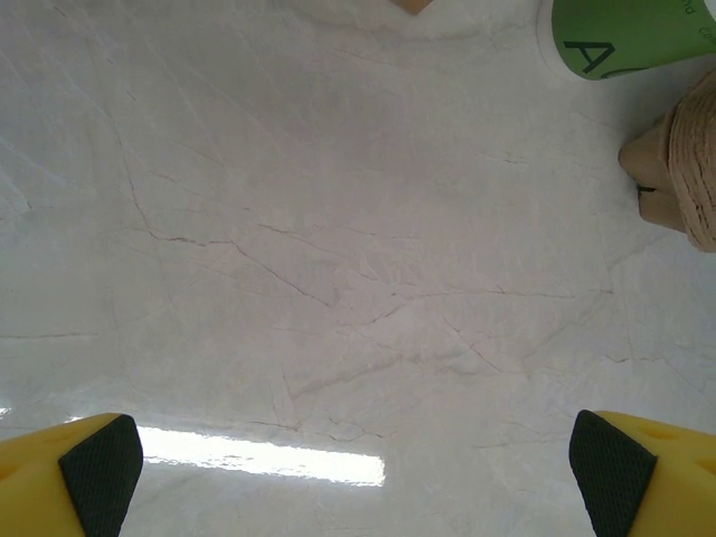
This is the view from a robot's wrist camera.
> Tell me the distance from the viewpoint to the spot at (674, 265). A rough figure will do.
13 in
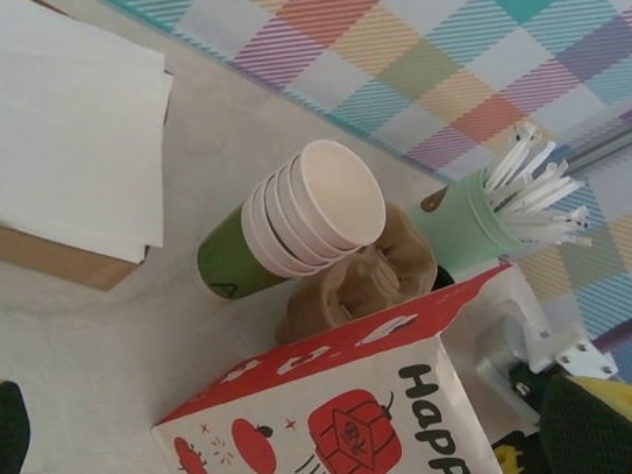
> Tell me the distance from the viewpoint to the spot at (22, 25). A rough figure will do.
15 in
